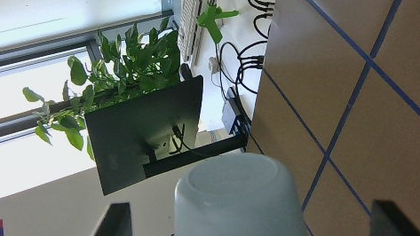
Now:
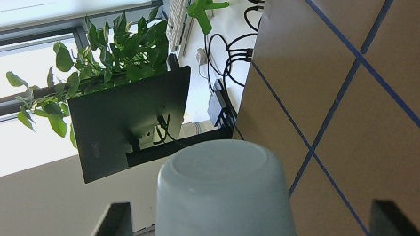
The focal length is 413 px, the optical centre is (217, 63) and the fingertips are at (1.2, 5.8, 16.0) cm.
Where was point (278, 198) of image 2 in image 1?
[290, 208]
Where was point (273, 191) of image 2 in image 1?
[286, 201]
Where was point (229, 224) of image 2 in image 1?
out of view
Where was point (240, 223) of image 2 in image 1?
[254, 234]
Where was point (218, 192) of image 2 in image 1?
[232, 205]
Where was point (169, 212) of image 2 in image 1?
[186, 224]
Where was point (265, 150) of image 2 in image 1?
[276, 162]
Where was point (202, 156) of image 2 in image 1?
[216, 171]
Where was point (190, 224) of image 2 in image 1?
out of view
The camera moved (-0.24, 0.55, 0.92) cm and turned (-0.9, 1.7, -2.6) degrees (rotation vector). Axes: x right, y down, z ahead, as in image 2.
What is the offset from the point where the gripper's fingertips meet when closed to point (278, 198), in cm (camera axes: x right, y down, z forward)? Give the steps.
In image 1: (290, 208)
Lens distortion: small
With the camera's turn undone = (290, 208) rotated by (0.9, -1.7, 2.6) degrees = (271, 203)
Shift in x = 271 - 278 = -7 px, too small to triangulate
Estimated depth ≈ 17.7 cm
Right of the camera = (x - centre x) * depth / focal length = (278 - 217) * 17.7 / 413 = 2.6 cm
Down from the camera = (y - centre y) * depth / focal length = (198 - 63) * 17.7 / 413 = 5.8 cm
Offset = (right, down, depth) - fingertips = (2.6, 5.8, 17.7) - (1.2, 5.8, 16.0) = (1.4, 0.0, 1.7) cm
Between the fingers? no
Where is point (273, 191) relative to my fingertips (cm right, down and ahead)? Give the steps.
In image 1: (286, 201)
Lens distortion: small
With the camera's turn undone = (286, 201) rotated by (0.9, -1.7, 2.6) degrees = (267, 196)
Shift in x = 267 - 273 = -6 px, too small to triangulate
Estimated depth ≈ 17.5 cm
Right of the camera = (x - centre x) * depth / focal length = (273 - 217) * 17.5 / 413 = 2.4 cm
Down from the camera = (y - centre y) * depth / focal length = (191 - 63) * 17.5 / 413 = 5.4 cm
Offset = (right, down, depth) - fingertips = (2.4, 5.4, 17.5) - (1.2, 5.8, 16.0) = (1.2, -0.4, 1.5) cm
Between the fingers? no
